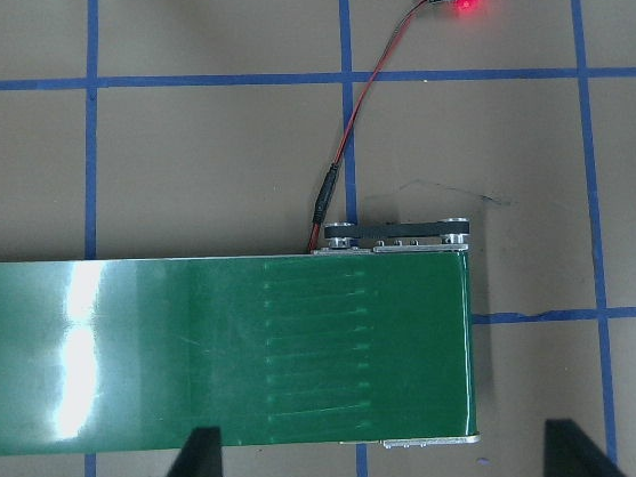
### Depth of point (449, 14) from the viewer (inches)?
Maybe 20.3 in.

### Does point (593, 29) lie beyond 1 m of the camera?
no

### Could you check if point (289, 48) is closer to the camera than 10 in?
no

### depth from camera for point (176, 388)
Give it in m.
Estimated at 0.422 m.

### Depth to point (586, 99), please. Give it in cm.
It's roughly 51.2 cm from the lens.

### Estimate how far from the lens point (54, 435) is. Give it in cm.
41.7 cm, roughly.

